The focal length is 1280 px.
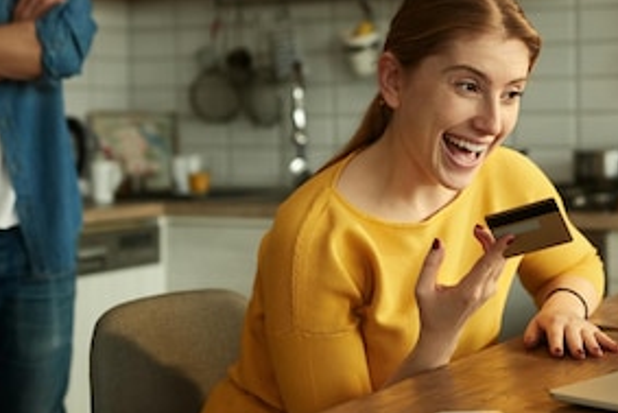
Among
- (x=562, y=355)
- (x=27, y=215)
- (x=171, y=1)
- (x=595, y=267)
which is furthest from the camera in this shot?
(x=171, y=1)

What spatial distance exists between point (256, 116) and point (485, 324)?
2725mm

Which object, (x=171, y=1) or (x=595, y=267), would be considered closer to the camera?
(x=595, y=267)

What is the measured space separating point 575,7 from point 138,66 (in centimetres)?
160

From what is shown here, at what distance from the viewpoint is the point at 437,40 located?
1467 millimetres

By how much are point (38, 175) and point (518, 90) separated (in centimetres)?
119

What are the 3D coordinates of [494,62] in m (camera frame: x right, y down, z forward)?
(0.21, -0.17, 1.45)

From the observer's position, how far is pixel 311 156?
422 centimetres

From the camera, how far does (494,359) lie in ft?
4.61

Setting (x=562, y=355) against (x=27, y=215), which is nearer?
(x=562, y=355)

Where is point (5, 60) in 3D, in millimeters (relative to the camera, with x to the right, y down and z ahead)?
(-540, -262, 2315)

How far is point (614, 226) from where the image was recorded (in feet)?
10.2

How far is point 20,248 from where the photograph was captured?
2.38m

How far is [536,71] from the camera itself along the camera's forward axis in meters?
3.81

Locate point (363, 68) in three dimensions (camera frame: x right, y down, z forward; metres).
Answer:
(0.17, -0.43, 4.01)

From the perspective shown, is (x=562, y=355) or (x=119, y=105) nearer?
(x=562, y=355)

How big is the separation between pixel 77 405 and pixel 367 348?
203 centimetres

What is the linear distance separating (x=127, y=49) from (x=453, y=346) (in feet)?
10.9

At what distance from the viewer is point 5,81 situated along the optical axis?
2404 millimetres

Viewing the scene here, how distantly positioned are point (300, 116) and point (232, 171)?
0.36 m

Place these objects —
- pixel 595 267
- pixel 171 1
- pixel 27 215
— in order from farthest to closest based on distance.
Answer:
pixel 171 1, pixel 27 215, pixel 595 267

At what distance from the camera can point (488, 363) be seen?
1.38 metres

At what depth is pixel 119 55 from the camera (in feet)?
14.7
